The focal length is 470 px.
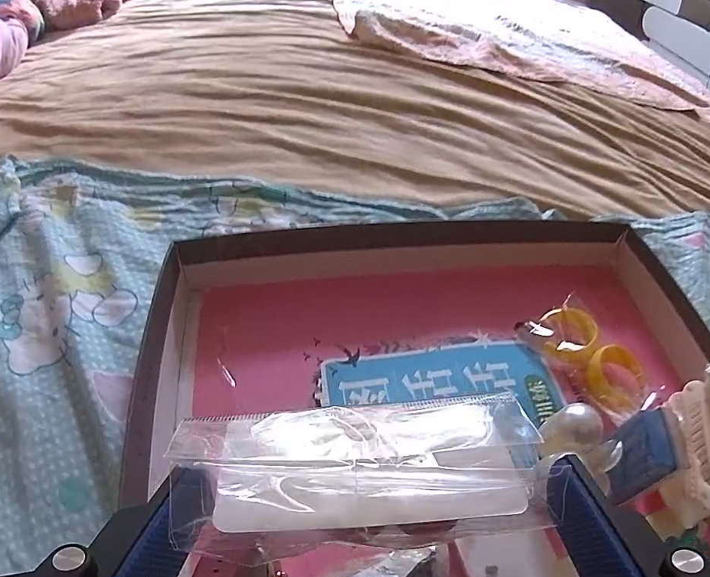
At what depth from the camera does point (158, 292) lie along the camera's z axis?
0.225 m

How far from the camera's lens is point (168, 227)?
32.7 cm

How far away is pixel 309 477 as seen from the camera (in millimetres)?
97

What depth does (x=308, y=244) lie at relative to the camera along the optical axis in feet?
0.887

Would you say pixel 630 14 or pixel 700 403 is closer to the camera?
pixel 700 403

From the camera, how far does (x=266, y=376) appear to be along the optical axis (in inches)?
9.21

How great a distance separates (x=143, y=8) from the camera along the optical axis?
1.051 m

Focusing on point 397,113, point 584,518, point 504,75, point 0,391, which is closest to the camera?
point 584,518

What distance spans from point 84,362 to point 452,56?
0.614 metres

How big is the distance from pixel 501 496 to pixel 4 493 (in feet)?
0.772

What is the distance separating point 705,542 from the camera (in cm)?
16.3

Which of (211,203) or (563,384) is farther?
(211,203)

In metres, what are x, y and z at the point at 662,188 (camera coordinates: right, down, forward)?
(0.319, -0.115, 0.412)

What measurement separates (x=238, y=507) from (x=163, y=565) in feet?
0.069

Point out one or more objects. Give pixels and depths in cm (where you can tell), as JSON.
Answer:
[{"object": "tan sheet", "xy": [301, 83], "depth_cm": 53.0}, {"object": "pearl", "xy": [577, 424], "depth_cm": 18.1}, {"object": "shallow dark box", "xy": [400, 232], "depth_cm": 27.5}, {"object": "clear bag", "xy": [370, 466]}]

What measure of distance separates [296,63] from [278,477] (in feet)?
2.020

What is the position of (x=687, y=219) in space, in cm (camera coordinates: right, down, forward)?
(30.6, -7.3, 35.8)

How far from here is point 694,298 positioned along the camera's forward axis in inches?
11.18
